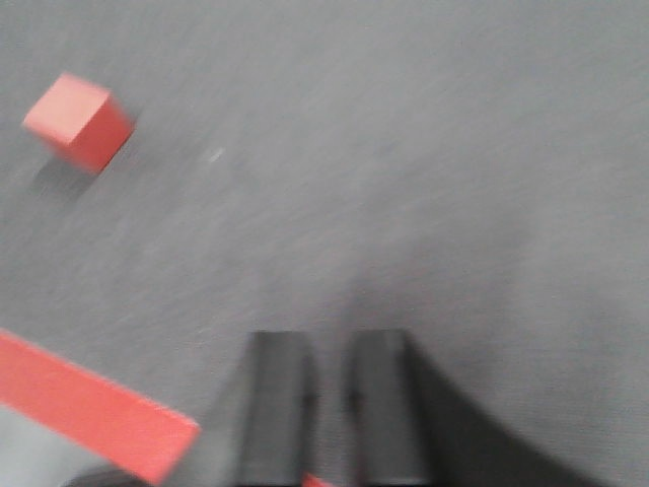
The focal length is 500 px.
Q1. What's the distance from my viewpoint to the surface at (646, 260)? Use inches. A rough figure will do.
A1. Roughly 10 inches.

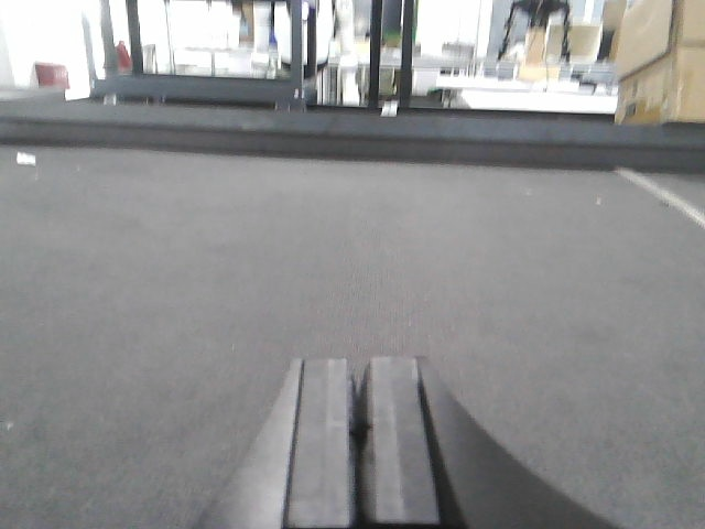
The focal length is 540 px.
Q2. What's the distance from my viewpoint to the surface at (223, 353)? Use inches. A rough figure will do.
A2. Roughly 16 inches.

